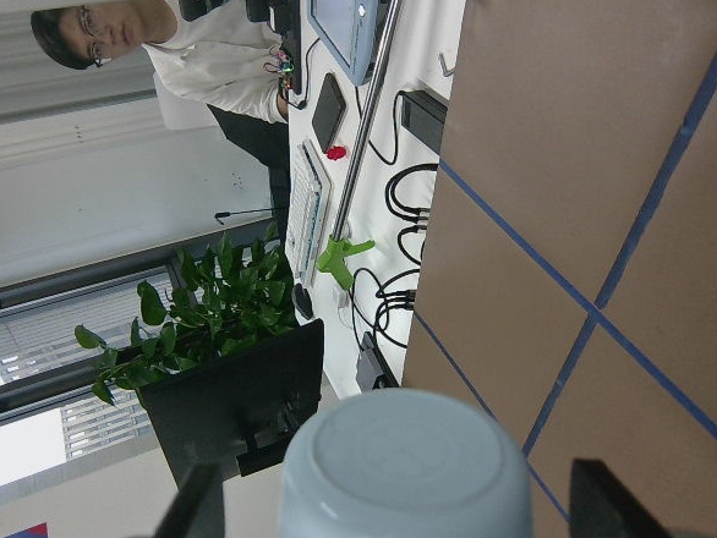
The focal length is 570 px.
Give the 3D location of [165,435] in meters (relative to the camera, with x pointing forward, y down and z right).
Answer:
(0.972, 0.287, -0.331)

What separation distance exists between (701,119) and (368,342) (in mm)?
881

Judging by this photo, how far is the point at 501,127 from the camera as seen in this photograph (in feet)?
1.637

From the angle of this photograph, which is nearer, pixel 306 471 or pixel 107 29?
pixel 306 471

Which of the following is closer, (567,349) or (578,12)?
(578,12)

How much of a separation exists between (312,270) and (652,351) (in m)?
1.042

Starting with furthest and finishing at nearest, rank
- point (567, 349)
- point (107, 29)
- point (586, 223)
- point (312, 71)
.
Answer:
1. point (107, 29)
2. point (312, 71)
3. point (567, 349)
4. point (586, 223)

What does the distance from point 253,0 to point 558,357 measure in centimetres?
85.1

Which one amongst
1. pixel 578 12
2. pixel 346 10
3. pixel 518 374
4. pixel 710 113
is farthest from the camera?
pixel 346 10

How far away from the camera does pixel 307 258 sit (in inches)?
52.92

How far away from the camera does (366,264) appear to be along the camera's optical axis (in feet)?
3.514

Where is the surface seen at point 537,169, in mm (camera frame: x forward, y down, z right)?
(472, -83, 149)

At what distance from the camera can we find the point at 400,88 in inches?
30.50

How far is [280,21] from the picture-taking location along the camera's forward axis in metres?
1.045

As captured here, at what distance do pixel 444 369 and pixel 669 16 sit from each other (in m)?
0.502

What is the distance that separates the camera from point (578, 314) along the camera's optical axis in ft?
1.574

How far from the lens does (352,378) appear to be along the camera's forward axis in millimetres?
1333

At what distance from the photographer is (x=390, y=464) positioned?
0.126 metres

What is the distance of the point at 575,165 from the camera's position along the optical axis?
0.434 metres

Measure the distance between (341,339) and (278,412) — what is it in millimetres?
295

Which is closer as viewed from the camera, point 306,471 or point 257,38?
point 306,471

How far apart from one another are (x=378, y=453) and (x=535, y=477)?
1.816 ft

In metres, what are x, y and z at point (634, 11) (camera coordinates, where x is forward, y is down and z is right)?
(0.352, -0.161, 0.173)
